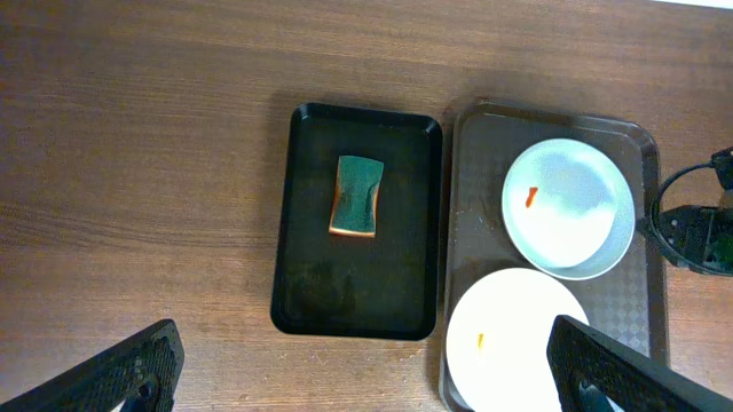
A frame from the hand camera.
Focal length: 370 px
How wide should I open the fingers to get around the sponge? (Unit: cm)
Close to 4.9 centimetres.

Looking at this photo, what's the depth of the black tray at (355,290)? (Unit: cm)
The camera is 45.9 centimetres from the black tray at (355,290).

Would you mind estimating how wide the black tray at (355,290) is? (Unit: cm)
The black tray at (355,290): about 20.9 centimetres.

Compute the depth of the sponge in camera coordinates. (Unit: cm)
46.0 centimetres from the camera.

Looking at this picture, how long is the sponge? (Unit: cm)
Maybe 9.8 centimetres.

